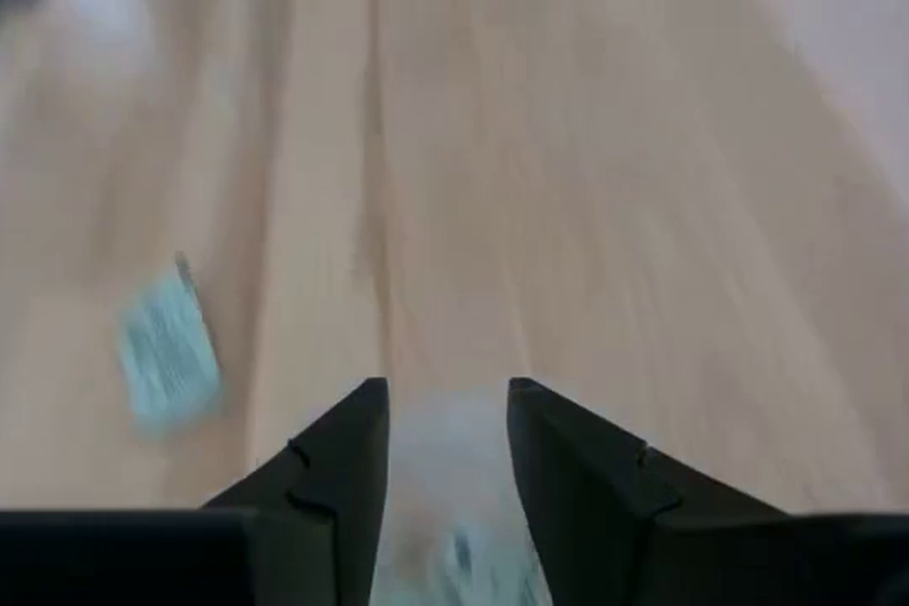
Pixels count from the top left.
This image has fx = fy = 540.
so is the thin pale green packet left of the tool tip or what
Answer in JSON.
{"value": true}
Moving forward 60 mm along where it's aimed, does the hand stay short of the thin pale green packet? Answer in JSON.
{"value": true}
